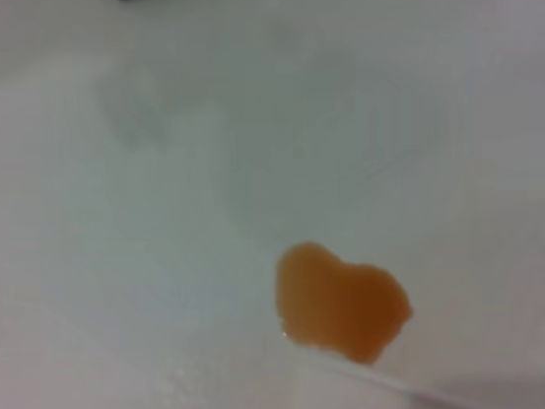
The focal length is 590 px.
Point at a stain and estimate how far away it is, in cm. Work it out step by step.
Pixel: (346, 308)
Opposite edges: (277, 281), (399, 330)
Apparent size = sqrt((399 - 277)^2 + (330 - 281)^2) = 131 px
Actual size: about 5.5 cm
Depth = focal length * actual size / apparent size = 590 * 5.5 / 131 = 24.8 cm
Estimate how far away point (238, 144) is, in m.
0.282
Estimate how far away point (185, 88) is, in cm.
29.4
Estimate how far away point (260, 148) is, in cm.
28.1
